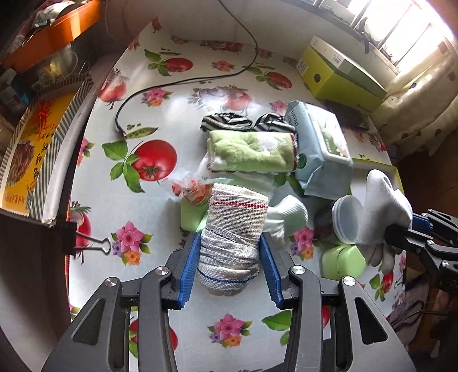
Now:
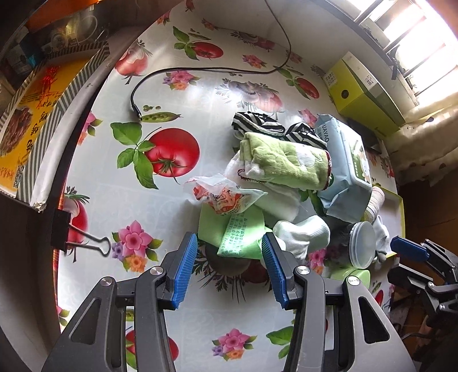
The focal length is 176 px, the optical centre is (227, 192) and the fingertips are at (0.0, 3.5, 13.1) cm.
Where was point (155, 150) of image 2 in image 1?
[140, 160]
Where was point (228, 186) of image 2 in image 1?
[196, 178]
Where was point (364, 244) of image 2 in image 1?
[350, 218]
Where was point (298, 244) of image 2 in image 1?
[272, 223]
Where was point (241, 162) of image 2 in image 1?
[208, 157]
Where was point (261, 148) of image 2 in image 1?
[221, 141]
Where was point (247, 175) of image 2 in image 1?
[212, 168]
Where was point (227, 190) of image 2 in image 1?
[197, 183]
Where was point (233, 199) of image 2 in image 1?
[204, 189]
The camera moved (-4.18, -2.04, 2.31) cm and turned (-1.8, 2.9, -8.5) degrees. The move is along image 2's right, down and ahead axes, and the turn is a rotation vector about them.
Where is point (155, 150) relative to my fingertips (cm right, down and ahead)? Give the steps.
Same point in image 1: (140, 160)
Lens distortion: too large to triangulate
Depth ≈ 20.1 cm
Right of the camera ≈ -8.9 cm
Down from the camera ≈ -5.2 cm
From the fingertips = (right, down, depth) - fingertips = (-8.9, -5.2, 20.1) - (0.0, 3.5, 13.1) = (-8.9, -8.7, 7.0) cm
Between the fingers? no
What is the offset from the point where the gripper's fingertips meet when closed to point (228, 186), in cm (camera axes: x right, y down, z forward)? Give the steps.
Same point in image 1: (196, 178)
Lens distortion: small
Without the rotation = (196, 178) rotated by (1.8, -2.9, 8.5) degrees = (190, 167)
Shift in x = 190 - 228 = -38 px
Pixels from centre = 190 - 227 = -37 px
Depth = (focal length × move right - pixels from centre × move ahead) / shift = (176 × (-4.18) - (-37) × 2.31) / (-38) = (-735.68 - (-85.47)) / (-38) = -650.21 / (-38) = 17.1 cm
Right of the camera = (x - centre x) × depth / focal length = (228 - 227) × 17.1 / 176 = 0.1 cm
Down from the camera = (y - centre y) × depth / focal length = (186 - 192) × 17.1 / 176 = -0.6 cm
From the fingertips = (right, down, depth) - fingertips = (0.1, -0.6, 17.1) - (0.0, 3.5, 13.1) = (0.1, -4.1, 4.0) cm
Between the fingers? no
